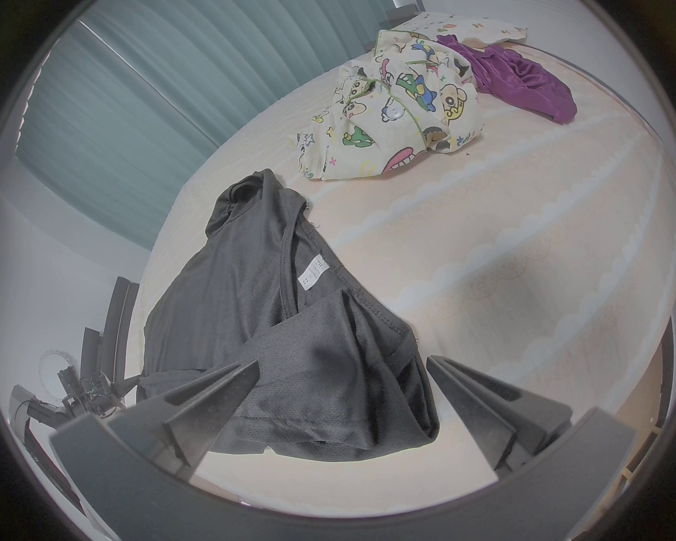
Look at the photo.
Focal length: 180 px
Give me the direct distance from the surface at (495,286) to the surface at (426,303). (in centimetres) 5 cm
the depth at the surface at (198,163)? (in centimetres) 117 cm
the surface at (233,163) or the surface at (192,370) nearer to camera The surface at (192,370)
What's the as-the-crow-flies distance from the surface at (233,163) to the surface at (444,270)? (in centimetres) 64 cm
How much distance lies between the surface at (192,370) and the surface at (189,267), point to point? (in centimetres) 20 cm
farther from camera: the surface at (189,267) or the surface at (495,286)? The surface at (189,267)
